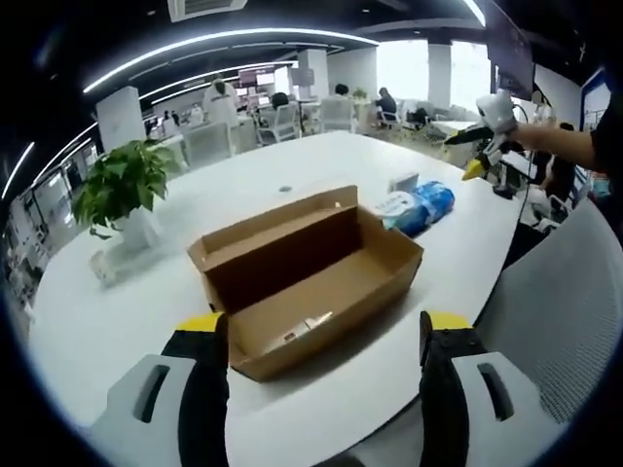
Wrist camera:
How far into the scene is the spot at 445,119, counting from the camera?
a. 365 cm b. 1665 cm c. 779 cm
a. 365 cm
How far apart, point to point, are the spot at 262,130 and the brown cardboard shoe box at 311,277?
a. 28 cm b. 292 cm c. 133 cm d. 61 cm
b. 292 cm
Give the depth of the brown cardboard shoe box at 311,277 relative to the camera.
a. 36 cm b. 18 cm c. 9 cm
a. 36 cm
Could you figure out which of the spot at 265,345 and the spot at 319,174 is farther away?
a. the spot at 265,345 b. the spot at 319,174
b. the spot at 319,174
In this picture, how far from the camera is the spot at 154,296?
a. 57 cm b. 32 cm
b. 32 cm
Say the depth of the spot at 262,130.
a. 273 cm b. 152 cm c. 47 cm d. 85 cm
a. 273 cm
